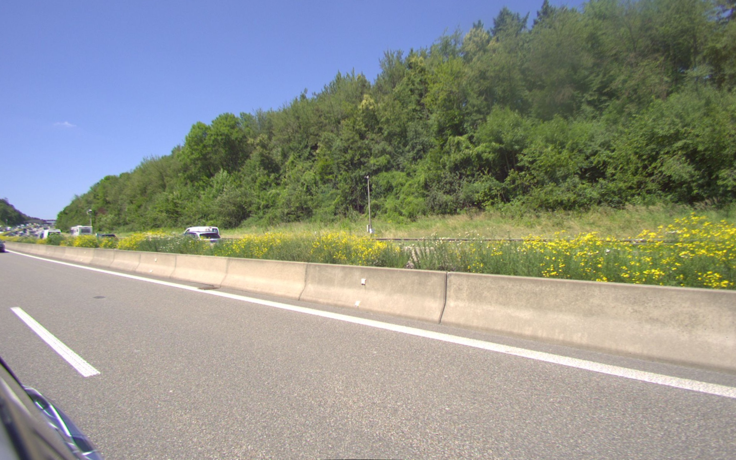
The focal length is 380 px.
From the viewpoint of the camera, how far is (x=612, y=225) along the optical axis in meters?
24.1

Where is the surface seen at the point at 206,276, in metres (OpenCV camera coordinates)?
(-4.64, 1.39, 11.42)

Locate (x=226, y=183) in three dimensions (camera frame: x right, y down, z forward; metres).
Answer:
(-24.77, -8.05, 69.74)

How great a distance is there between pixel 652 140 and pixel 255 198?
51.2m

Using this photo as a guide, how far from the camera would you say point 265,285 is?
941 centimetres

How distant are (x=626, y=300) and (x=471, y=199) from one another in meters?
29.8

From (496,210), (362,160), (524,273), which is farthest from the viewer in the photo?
(362,160)

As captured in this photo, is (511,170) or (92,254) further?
(511,170)

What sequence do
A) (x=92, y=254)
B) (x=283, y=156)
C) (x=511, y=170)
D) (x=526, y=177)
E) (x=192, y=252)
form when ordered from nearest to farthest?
(x=192, y=252) → (x=92, y=254) → (x=526, y=177) → (x=511, y=170) → (x=283, y=156)

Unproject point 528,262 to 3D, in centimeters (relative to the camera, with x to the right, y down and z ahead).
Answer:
(274, 54, 632)

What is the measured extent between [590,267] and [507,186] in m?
29.9

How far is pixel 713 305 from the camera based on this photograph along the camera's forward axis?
13.4 ft

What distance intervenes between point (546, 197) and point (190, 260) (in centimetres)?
2490

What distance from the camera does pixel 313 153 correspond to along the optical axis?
67.8 m

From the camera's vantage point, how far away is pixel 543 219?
27896mm

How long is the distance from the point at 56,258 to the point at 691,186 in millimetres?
42174

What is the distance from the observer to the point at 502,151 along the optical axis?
113ft

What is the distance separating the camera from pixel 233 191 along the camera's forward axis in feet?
226

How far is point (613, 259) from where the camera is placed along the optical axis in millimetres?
5529

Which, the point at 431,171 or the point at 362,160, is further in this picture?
the point at 362,160

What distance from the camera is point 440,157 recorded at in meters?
37.6

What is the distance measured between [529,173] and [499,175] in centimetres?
527

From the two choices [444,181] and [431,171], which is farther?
[431,171]
